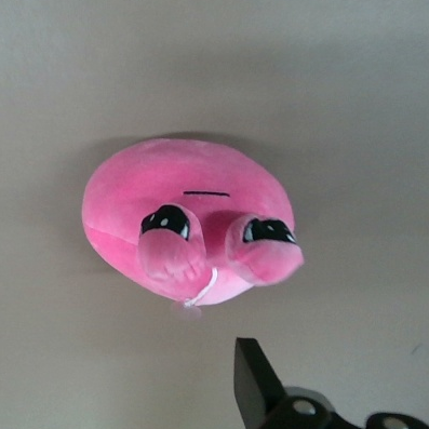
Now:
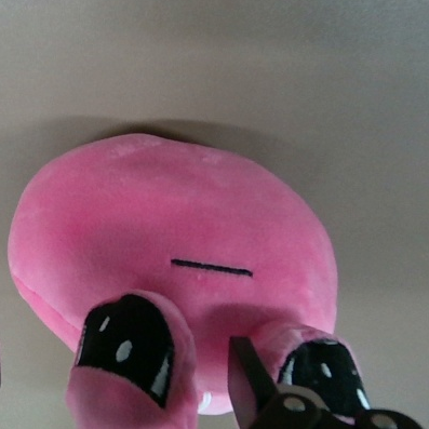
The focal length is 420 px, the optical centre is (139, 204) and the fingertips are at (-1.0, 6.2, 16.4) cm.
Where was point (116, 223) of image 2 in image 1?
[150, 178]
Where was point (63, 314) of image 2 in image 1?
[124, 238]
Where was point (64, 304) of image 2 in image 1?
[125, 231]
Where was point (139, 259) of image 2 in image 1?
[166, 194]
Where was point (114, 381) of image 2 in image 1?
[161, 231]
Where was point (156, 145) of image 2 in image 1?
[167, 141]
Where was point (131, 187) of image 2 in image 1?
[155, 160]
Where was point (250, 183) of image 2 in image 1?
[224, 154]
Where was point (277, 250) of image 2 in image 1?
[242, 183]
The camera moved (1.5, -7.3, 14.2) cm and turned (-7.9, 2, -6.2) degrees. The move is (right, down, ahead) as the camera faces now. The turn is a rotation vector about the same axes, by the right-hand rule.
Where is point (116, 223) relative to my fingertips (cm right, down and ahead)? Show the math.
Same point in image 1: (150, 178)
Lens distortion: small
With the camera's turn undone = (150, 178) rotated by (7.9, -2, 6.2) degrees = (141, 120)
Shift in y = 120 - 223 = -103 px
Pixels from centre = 120 - 204 = -84 px
Depth = (focal length * move down - pixels from centre * move ahead) / shift = (420 * (-7.3) - (-84) * 14.2) / (-103) = (-3066 - (-1192.8)) / (-103) = -1873.2 / (-103) = 18.2 cm
Right of the camera = (x - centre x) * depth / focal length = (116 - 139) * 18.2 / 420 = -1.0 cm
Down from the camera = (y - centre y) * depth / focal length = (223 - 204) * 18.2 / 420 = 0.8 cm
Offset = (right, down, depth) - fingertips = (-1.0, 0.8, 18.2) - (-1.0, 6.2, 16.4) = (0.0, -5.4, 1.8) cm
Would closing now pinch that exact spot? no
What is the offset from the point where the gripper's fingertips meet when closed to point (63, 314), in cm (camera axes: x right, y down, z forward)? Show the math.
Same point in image 1: (124, 238)
Lens distortion: small
With the camera's turn undone = (124, 238) rotated by (7.9, -2, 6.2) degrees = (109, 177)
Shift in y = 177 - 314 = -137 px
Pixels from centre = 177 - 204 = -27 px
Depth = (focal length * move down - pixels from centre * move ahead) / shift = (420 * (-7.3) - (-27) * 14.2) / (-137) = (-3066 - (-383.4)) / (-137) = -2682.6 / (-137) = 19.6 cm
Right of the camera = (x - centre x) * depth / focal length = (63 - 139) * 19.6 / 420 = -3.5 cm
Down from the camera = (y - centre y) * depth / focal length = (314 - 204) * 19.6 / 420 = 5.1 cm
Offset = (right, down, depth) - fingertips = (-3.5, 5.1, 19.6) - (-1.0, 6.2, 16.4) = (-2.5, -1.1, 3.2) cm
Would closing now pinch that exact spot? no
